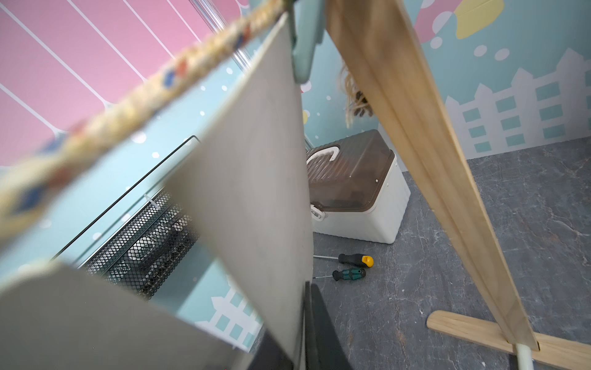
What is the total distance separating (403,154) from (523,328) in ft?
0.900

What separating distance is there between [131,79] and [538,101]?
0.929m

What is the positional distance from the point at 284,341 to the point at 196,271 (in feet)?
1.902

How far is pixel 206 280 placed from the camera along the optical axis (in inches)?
21.94

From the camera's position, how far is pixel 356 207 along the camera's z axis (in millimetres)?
471

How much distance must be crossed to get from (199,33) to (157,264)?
643 millimetres

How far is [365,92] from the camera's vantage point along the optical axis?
0.112 meters

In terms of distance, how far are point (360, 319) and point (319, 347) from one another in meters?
0.447

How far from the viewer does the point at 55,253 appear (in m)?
0.395

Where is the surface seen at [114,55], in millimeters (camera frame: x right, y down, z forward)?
(-446, -282, 501)

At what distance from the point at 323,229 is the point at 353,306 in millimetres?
233

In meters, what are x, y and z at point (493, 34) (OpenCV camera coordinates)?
(0.376, -0.261, 0.397)

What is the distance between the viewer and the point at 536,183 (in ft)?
1.292

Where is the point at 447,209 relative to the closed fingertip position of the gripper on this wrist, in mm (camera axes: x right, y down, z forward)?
(105, -31, 50)

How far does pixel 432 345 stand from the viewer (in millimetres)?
332

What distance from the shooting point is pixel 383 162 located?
0.484 m

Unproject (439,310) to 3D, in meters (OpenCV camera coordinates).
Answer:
(0.244, 0.211, 0.357)

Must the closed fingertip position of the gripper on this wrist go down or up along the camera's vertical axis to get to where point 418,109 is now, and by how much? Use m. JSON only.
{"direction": "up", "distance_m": 0.083}

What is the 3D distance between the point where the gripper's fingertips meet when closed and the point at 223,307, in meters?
0.591

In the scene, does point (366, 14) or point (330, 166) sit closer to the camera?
point (366, 14)

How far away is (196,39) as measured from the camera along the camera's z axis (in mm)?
638

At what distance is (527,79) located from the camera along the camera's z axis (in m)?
0.416

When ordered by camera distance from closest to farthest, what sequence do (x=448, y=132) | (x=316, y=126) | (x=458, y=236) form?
(x=448, y=132) < (x=458, y=236) < (x=316, y=126)

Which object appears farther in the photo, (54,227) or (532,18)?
(54,227)

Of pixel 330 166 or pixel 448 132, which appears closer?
pixel 448 132

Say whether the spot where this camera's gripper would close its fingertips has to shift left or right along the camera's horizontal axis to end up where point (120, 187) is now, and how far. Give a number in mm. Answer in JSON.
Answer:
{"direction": "left", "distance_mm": 407}

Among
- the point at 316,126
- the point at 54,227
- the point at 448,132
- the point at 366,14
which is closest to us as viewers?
the point at 366,14
